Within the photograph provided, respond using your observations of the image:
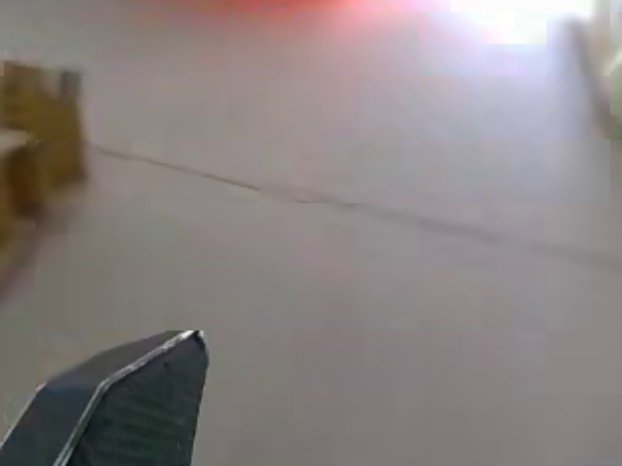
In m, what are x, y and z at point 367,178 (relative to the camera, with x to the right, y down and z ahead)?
(0.022, -0.021, 0.300)

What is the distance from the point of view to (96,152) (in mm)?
308

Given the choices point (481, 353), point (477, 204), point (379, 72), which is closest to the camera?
point (481, 353)

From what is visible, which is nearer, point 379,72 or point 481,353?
point 481,353

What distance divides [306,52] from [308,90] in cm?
5.4

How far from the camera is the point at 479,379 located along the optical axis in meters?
0.205

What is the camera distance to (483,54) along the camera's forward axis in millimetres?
419

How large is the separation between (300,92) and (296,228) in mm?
116

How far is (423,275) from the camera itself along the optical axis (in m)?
0.247

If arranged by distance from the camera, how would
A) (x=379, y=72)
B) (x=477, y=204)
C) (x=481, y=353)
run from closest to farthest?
1. (x=481, y=353)
2. (x=477, y=204)
3. (x=379, y=72)

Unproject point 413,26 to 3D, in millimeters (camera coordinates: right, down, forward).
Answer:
(59, -117, 454)

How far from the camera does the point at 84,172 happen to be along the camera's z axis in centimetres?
29.6

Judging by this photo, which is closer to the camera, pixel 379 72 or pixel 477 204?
pixel 477 204

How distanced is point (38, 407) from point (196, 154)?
9.48 inches

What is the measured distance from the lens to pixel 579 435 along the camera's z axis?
0.609ft

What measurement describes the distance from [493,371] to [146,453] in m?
0.143

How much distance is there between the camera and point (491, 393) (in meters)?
0.200

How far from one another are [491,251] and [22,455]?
0.689ft

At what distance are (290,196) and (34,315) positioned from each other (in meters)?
0.097

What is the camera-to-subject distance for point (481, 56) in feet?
1.366

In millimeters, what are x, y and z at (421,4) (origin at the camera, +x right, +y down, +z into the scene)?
(67, -137, 483)

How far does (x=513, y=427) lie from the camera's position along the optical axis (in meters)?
0.189
